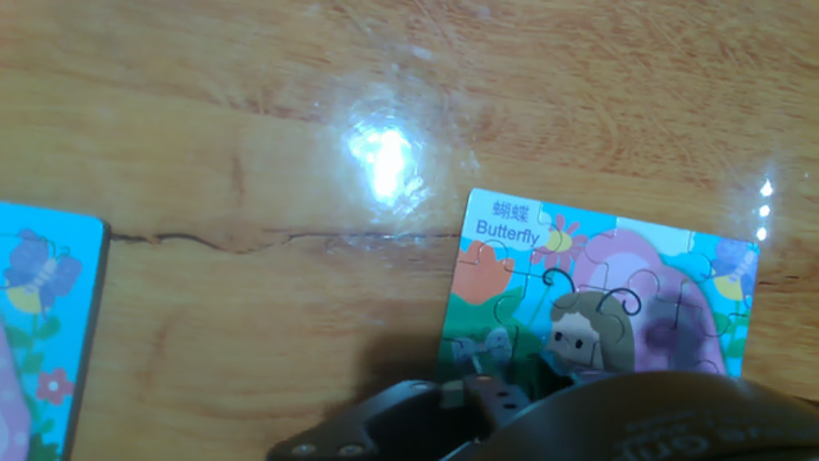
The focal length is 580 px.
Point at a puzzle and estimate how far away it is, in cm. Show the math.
Pixel: (616, 293)
Endpoints: (453, 282), (743, 339)
Apparent size = sqrt((743 - 453)^2 + (339 - 282)^2) = 296 px
True size: about 11.6 cm
Distance from the camera = focal length * true size / apparent size = 580 * 11.6 / 296 = 22.7 cm
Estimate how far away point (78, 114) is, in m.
0.22
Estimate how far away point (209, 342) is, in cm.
22.0
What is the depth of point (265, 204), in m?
0.22
